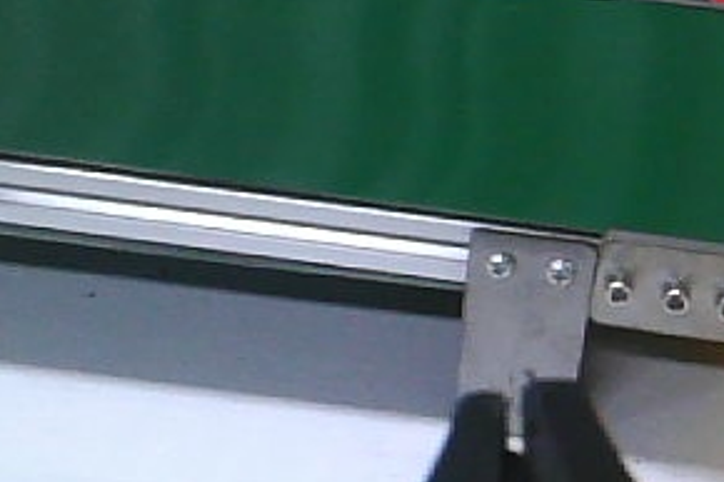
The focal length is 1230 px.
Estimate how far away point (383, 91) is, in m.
0.370
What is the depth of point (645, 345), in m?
0.385
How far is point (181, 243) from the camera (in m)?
0.327
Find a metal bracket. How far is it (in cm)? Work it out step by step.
Position in the image: (525, 303)
Endpoints: (466, 319), (586, 331)
Size in pixels = √((586 - 466)² + (331 - 319)²) = 121 px
True size ≈ 3.2 cm
Distance = focal length × true size / size in pixels = 1230 × 3.2 / 121 = 32.5 cm
